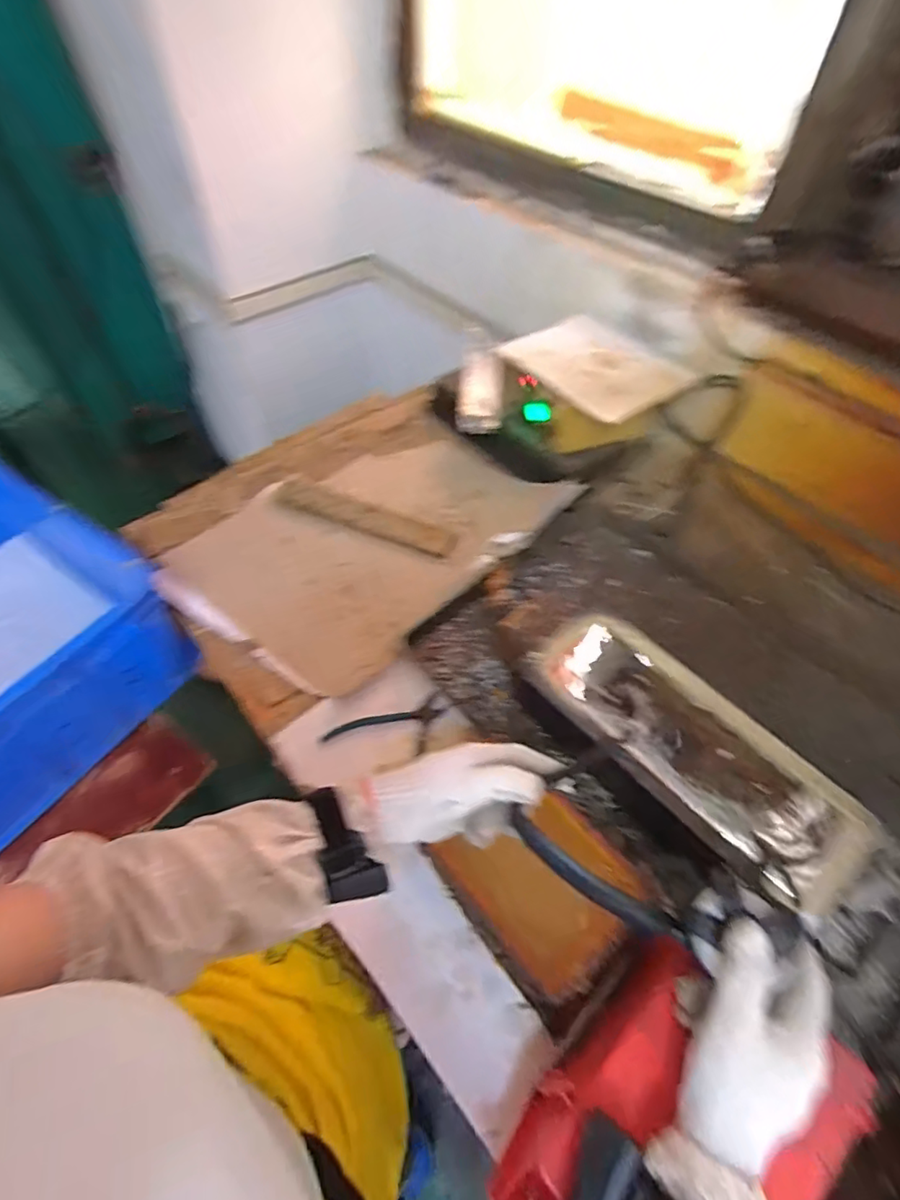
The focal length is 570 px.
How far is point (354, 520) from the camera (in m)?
0.887
